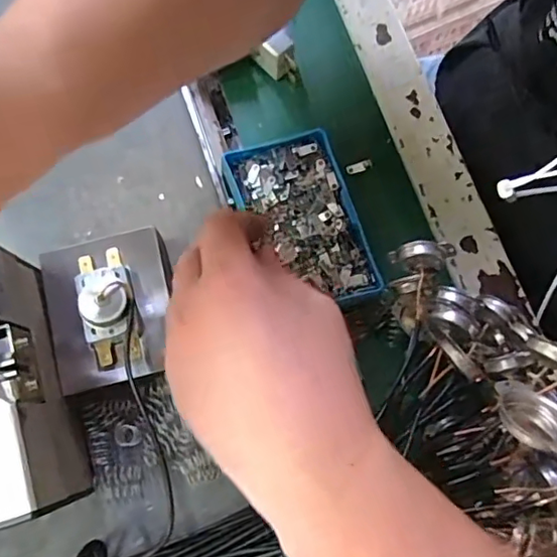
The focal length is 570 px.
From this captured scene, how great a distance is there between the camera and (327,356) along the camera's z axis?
221 millimetres

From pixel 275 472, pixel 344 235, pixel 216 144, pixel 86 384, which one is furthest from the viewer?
pixel 216 144

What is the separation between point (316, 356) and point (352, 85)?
0.249 m

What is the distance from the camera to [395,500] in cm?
19.5

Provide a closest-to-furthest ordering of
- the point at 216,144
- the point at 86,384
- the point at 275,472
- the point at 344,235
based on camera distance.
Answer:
the point at 275,472 < the point at 86,384 < the point at 344,235 < the point at 216,144

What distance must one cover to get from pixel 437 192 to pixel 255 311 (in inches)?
8.27

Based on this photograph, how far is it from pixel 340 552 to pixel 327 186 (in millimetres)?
228

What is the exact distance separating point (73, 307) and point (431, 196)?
238 millimetres

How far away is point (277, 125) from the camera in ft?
1.299

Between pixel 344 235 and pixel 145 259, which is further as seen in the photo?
pixel 344 235

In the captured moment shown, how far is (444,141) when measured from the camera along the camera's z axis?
392 millimetres

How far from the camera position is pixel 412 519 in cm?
19.3

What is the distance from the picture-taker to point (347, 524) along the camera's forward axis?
0.194m

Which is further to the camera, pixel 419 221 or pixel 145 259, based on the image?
pixel 419 221

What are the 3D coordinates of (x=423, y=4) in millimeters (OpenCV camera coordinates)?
(219, -415, 859)

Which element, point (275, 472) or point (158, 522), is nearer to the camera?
point (275, 472)

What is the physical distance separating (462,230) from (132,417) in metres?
0.239

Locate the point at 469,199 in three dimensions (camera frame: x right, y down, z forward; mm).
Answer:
(129, -53, 383)

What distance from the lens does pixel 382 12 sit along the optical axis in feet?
1.361

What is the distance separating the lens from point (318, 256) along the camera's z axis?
359 millimetres

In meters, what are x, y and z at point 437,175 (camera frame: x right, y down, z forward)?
(0.109, -0.070, 0.388)

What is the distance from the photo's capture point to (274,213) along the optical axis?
1.183 ft

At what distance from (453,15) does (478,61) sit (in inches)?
22.65
